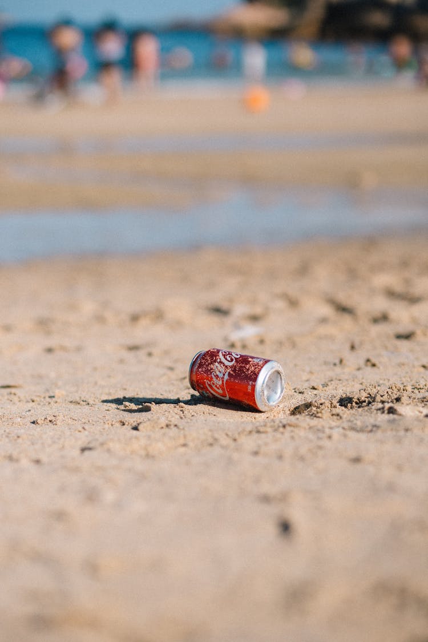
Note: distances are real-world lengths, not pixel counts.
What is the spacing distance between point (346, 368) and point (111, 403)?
1154mm

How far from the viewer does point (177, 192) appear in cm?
977

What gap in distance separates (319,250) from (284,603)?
535cm

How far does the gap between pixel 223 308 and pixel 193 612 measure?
3.25 meters

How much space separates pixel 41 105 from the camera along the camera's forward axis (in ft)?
62.1

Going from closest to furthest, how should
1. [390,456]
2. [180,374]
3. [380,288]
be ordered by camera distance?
[390,456] → [180,374] → [380,288]

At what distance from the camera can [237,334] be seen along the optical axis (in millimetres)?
4395

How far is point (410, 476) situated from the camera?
2344 mm

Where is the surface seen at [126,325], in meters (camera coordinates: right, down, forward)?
(-0.54, 0.03, 4.70)

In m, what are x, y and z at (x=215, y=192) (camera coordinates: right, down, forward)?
(0.02, -1.64, 9.77)

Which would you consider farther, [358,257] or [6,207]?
[6,207]

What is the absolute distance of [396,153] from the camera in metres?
12.5

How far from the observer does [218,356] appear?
10.4ft

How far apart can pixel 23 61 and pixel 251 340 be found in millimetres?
27135

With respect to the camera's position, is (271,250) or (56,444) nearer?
(56,444)

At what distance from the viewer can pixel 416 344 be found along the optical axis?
3992 millimetres

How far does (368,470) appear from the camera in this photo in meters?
2.39

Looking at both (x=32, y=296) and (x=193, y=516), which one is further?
(x=32, y=296)

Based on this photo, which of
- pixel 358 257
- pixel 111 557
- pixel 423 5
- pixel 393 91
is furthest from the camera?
pixel 423 5

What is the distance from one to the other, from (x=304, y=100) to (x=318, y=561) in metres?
20.9

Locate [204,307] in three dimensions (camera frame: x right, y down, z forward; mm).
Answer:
(-66, -87, 5031)

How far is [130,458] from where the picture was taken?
2.60m

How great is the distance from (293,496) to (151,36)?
82.0 feet
